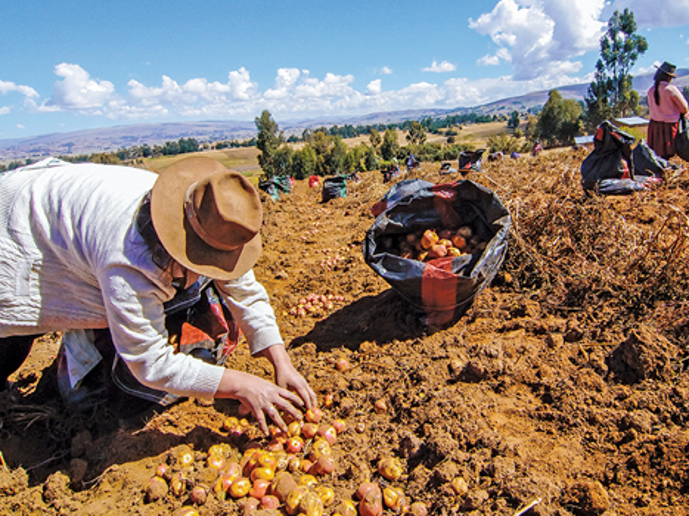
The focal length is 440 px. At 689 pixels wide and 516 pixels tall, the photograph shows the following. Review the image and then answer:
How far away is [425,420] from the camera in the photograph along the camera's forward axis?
214 centimetres

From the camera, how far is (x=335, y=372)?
2.77m

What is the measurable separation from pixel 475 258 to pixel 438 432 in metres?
1.37

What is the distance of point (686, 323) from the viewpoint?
2177mm

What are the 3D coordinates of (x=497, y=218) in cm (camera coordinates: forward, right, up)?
(312, 111, 28)

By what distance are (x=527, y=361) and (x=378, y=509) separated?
45.1 inches

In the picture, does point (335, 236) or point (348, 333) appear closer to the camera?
point (348, 333)

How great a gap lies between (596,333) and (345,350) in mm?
1557

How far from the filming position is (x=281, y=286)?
15.3ft

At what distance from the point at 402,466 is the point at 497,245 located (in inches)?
61.6

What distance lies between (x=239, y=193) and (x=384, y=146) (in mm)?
55065

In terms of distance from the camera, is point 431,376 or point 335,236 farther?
point 335,236

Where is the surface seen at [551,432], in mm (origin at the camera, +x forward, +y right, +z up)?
(1908, 928, -784)

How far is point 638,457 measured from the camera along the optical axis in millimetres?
1627

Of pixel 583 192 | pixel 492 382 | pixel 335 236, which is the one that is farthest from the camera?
pixel 335 236

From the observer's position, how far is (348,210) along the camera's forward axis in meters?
8.40

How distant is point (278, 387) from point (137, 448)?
81cm

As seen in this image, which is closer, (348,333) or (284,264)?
(348,333)

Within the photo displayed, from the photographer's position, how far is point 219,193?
1671 millimetres

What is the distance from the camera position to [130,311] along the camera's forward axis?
182cm

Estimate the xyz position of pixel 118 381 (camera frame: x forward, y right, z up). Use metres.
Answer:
(2.52, -1.20, -0.66)

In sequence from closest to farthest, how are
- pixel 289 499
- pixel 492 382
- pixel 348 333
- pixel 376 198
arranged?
1. pixel 289 499
2. pixel 492 382
3. pixel 348 333
4. pixel 376 198

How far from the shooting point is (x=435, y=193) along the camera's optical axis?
3397 millimetres
